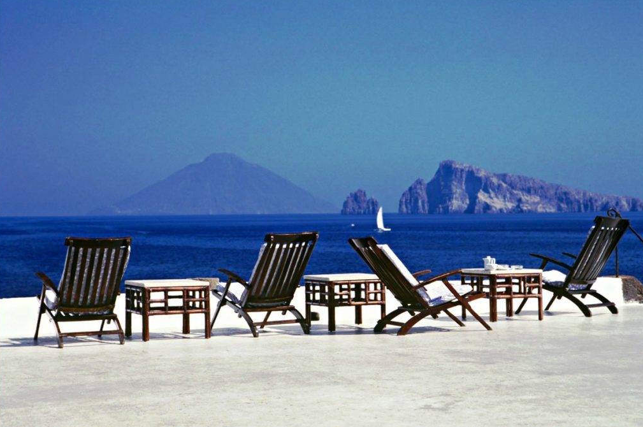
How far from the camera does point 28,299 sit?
8449 mm

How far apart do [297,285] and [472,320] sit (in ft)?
5.98

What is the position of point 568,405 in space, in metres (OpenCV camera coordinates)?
(1.12, 0.87, 4.20)

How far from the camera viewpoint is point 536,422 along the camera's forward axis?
3834 mm

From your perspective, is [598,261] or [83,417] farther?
[598,261]

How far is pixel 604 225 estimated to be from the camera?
8.35 m

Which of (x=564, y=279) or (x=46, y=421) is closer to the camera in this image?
(x=46, y=421)

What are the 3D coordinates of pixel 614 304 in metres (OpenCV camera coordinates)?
(2.79, 0.87, 8.86)

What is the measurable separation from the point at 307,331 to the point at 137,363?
1960 millimetres

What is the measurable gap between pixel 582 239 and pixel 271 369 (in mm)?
65132

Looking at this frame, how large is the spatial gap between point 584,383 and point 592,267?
3.86 metres

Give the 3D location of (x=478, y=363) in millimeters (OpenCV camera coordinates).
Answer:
(947, 907, 5619)

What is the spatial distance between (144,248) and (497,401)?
201 ft

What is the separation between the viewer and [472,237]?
73228mm

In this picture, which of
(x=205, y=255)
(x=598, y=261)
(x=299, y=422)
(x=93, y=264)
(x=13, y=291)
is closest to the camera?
(x=299, y=422)

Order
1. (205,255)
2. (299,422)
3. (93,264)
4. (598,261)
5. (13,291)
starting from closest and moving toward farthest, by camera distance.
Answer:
(299,422), (93,264), (598,261), (13,291), (205,255)

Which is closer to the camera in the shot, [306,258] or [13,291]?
[306,258]

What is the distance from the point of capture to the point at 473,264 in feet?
178

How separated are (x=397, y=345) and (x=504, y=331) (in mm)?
1253

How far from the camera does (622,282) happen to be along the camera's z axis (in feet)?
33.4

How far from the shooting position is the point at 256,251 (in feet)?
195

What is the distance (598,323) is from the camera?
26.5 feet

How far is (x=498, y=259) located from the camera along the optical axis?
5614cm
